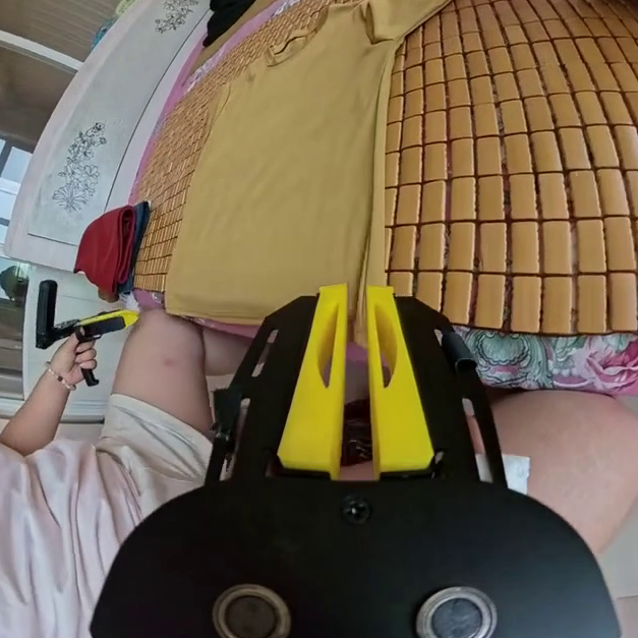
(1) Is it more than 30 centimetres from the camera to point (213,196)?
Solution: yes
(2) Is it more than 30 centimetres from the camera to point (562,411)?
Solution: no
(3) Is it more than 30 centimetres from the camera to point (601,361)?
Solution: no
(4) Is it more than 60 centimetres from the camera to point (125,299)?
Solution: yes
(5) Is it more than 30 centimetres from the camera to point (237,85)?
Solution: yes
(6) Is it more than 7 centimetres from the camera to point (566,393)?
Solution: yes
